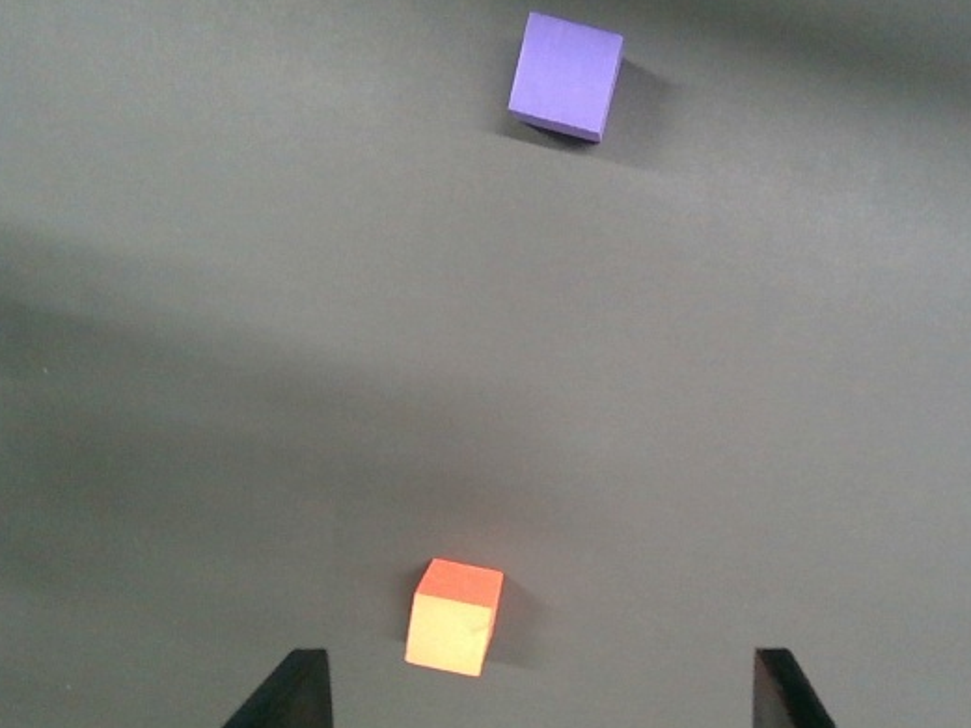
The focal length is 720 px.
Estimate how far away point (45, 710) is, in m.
0.665
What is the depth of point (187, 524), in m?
0.612
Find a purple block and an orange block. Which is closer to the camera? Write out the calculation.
Purple block: pixel (567, 67), depth ≈ 45.7 cm
Orange block: pixel (455, 602), depth ≈ 55.6 cm
Compare the depths: 45.7 < 55.6
Closer: purple block
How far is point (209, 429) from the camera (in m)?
0.590
